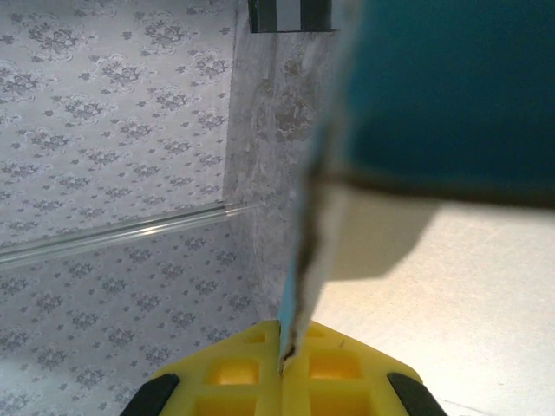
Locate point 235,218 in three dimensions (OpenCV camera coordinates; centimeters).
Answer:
(-9.7, 2.3, 75.9)

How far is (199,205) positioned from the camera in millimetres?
855

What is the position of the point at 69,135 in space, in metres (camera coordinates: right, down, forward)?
(-0.334, -0.117, 0.537)

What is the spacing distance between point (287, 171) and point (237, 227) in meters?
0.389

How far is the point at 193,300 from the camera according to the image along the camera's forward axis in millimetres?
773

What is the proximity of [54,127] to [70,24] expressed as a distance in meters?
0.177

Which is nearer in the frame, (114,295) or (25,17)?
(25,17)

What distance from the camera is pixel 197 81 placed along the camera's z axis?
531 millimetres

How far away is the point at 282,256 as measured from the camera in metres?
0.494

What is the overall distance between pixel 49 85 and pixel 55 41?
0.230 feet

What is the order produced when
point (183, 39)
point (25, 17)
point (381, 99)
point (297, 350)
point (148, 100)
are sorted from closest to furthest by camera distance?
point (297, 350)
point (381, 99)
point (25, 17)
point (183, 39)
point (148, 100)

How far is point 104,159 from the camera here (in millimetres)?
607

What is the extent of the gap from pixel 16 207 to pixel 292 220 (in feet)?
1.833

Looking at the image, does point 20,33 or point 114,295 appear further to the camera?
point 114,295

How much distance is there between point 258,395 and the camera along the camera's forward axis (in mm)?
58

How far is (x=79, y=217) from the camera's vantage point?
0.731 metres

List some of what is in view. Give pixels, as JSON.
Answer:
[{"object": "thin cardboard", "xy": [299, 287]}]

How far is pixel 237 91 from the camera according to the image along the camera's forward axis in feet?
1.746
